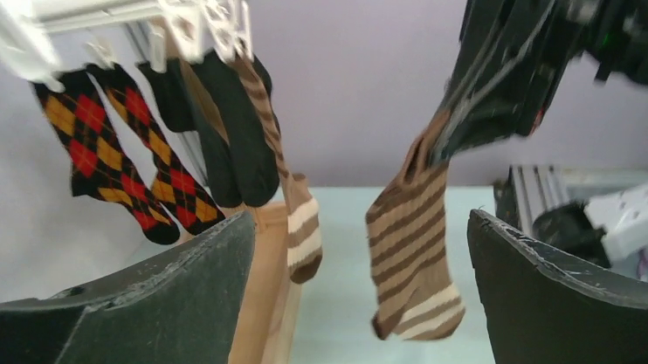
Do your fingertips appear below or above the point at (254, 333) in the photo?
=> above
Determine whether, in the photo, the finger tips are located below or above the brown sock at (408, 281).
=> above
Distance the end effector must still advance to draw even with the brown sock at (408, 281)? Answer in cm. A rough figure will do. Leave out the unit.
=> 3
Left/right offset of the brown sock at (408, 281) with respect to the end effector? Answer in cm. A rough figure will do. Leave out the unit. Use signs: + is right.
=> 3
